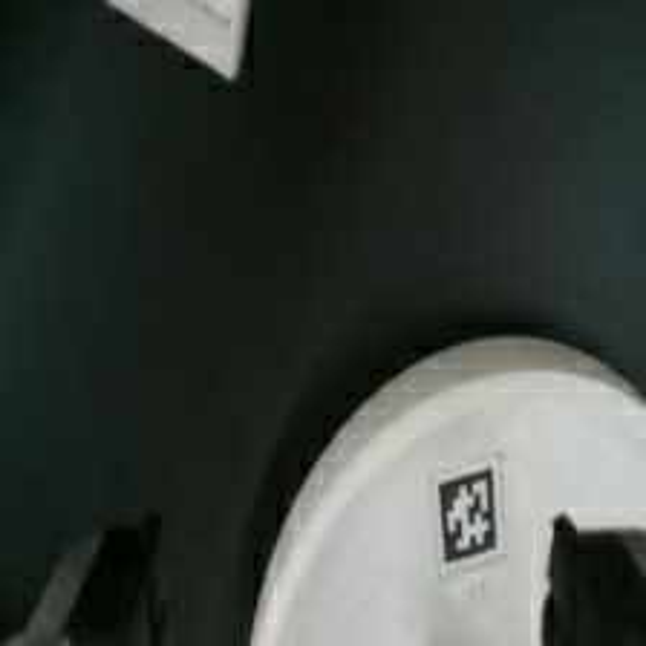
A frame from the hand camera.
[request] Give your best guess for how wide the small tag @ (x=468, y=503) is. Report lengths in mm. A rough figure will do. Digits only.
[reply] 26
[request] How far back from the lens is the small tag @ (x=468, y=503)? Report lengths in mm. A rough figure will do. Digits only.
[reply] 175
